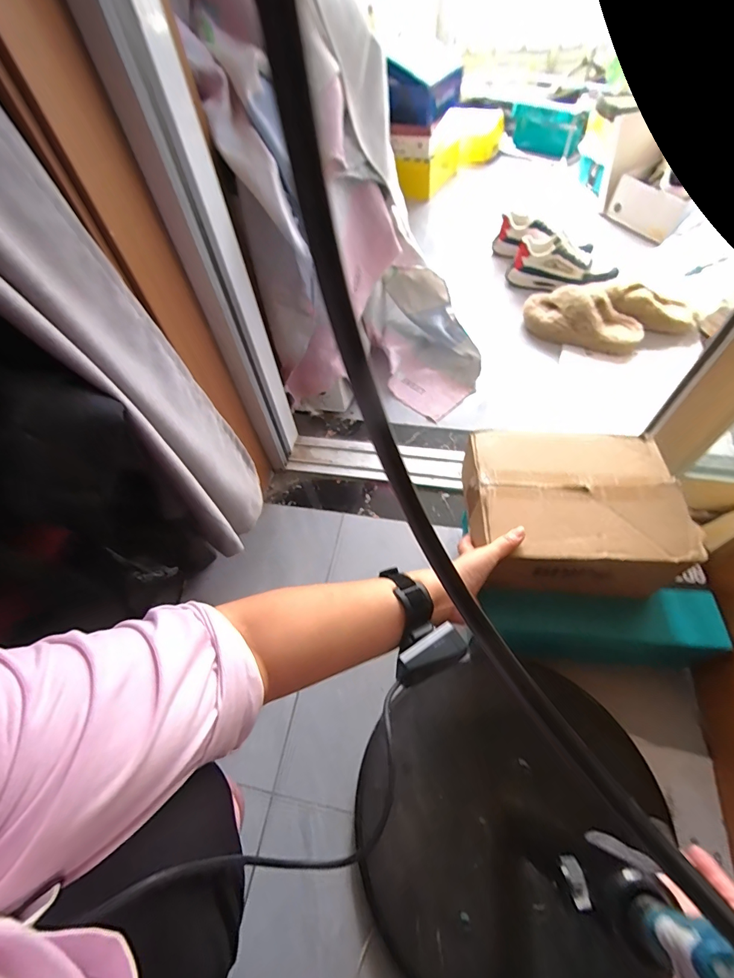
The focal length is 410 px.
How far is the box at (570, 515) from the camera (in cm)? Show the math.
Edges: (468, 521), (702, 531)
True size across the view ≈ 32.2 cm
Size in pixels = √((702 − 468)² + (531 − 521)²) = 234 px
Distance = focal length × true size ÷ size in pixels = 410 × 32.2 ÷ 234 = 56.4 cm
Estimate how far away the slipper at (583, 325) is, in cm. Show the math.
Edges: (523, 307), (645, 332)
True size across the view ≈ 31.2 cm
Size in pixels = √((645 − 523)² + (332 − 307)²) = 125 px
Distance = focal length × true size ÷ size in pixels = 410 × 31.2 ÷ 125 = 102.3 cm
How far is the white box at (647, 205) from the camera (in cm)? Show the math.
Edges: (613, 191), (680, 222)
True size across the view ≈ 23.1 cm
Size in pixels = √((680 − 613)² + (222 − 191)²) = 74 px
Distance = focal length × true size ÷ size in pixels = 410 × 23.1 ÷ 74 = 128.0 cm
